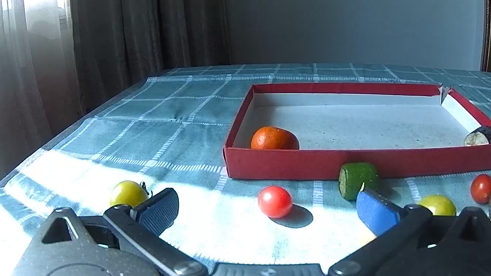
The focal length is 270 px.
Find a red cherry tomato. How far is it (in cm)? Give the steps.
Position in the image: (274, 199)
Edges: (258, 202), (292, 202)
Span in pixels = 292 − 258 = 34 px
Physical span ≈ 2.6 cm
Distance = focal length × physical span / span in pixels = 270 × 2.6 / 34 = 20.6 cm
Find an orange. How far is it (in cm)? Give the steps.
Position in the image: (268, 137)
Edges: (252, 137), (296, 138)
Span in pixels = √((296 − 252)² + (138 − 137)²) = 44 px
Physical span ≈ 4.1 cm
Distance = focal length × physical span / span in pixels = 270 × 4.1 / 44 = 25.2 cm
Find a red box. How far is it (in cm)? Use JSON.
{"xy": [429, 117], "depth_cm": 35.3}
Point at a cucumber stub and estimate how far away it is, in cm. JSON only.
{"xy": [357, 176], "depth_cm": 21.0}
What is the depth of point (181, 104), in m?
0.448
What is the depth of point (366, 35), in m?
1.130
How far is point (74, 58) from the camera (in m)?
0.602
